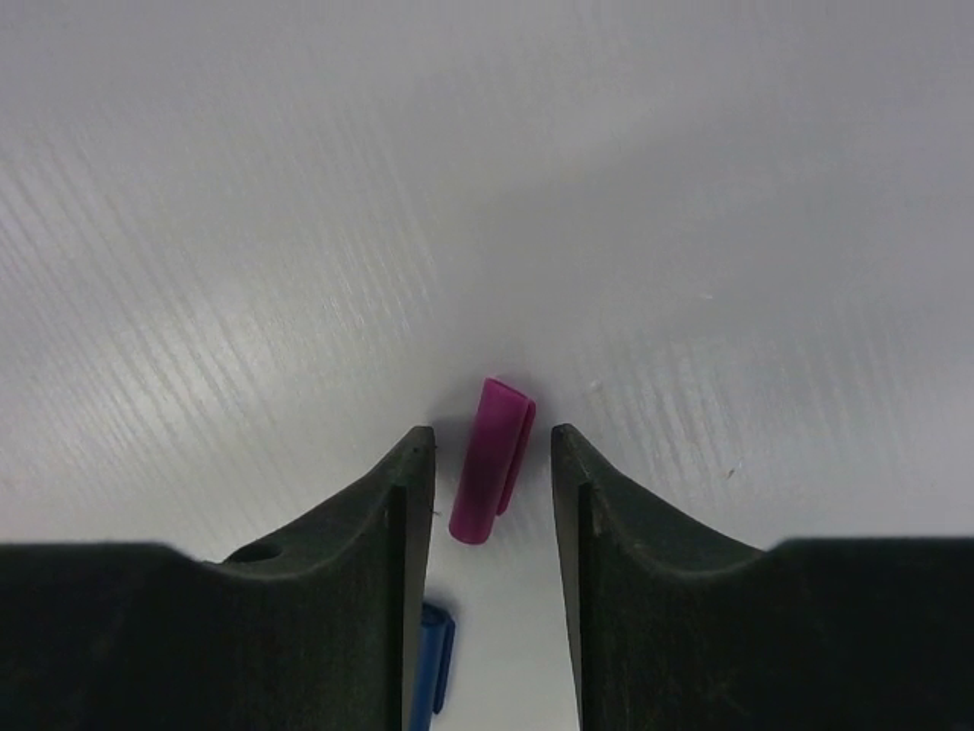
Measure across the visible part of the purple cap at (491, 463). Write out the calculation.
Actual size ~ 1.5 cm
Edges: (465, 457), (519, 471)
Size in pixels = sqrt((519 - 465)**2 + (471 - 457)**2) = 56 px
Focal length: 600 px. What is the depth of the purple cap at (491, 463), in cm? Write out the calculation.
Depth = focal length * actual size / size in pixels = 600 * 1.5 / 56 = 16.1 cm
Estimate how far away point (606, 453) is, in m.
0.156
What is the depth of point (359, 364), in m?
0.146
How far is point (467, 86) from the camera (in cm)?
13.3
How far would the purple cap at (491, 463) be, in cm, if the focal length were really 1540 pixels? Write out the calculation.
Depth = focal length * actual size / size in pixels = 1540 * 1.5 / 56 = 41.2 cm
